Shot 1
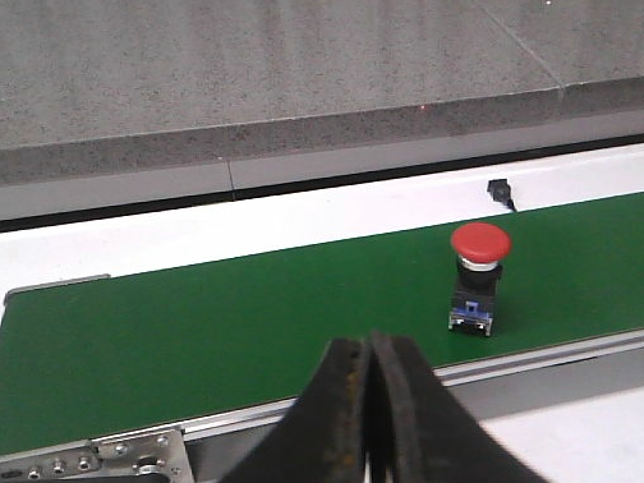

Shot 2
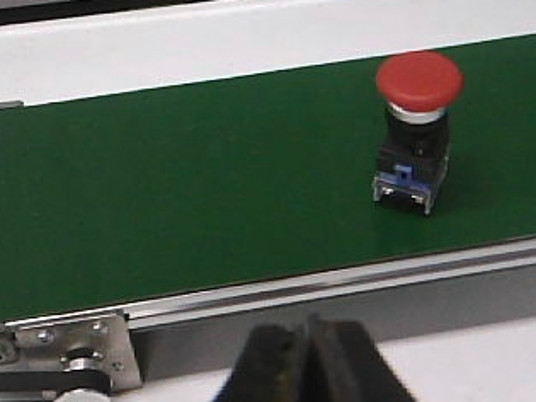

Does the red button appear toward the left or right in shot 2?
Right.

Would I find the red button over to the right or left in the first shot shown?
Right.

